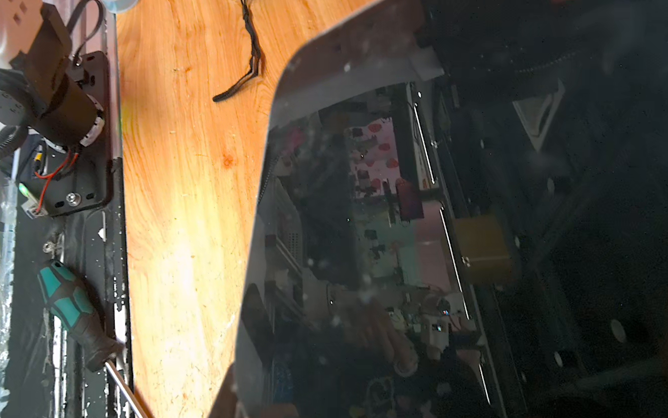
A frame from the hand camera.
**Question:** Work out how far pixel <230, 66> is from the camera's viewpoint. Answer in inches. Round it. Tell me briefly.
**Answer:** In this image, the depth of pixel <230, 66> is roughly 15 in.

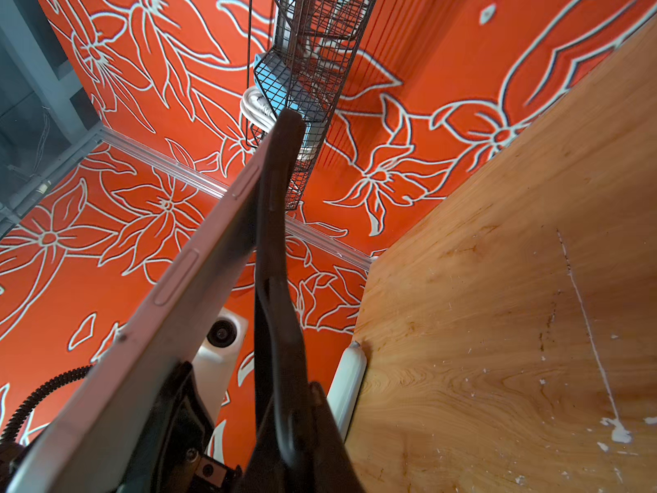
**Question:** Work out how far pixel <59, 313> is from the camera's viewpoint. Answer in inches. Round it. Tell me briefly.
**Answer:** In this image, the depth of pixel <59, 313> is roughly 24 in.

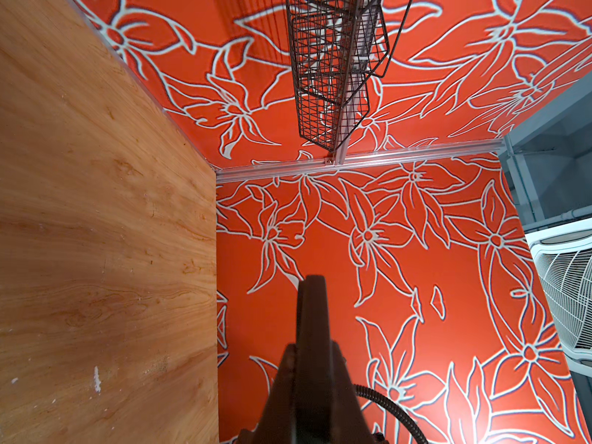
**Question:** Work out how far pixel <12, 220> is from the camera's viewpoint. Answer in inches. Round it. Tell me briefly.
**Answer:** In this image, the depth of pixel <12, 220> is roughly 9 in.

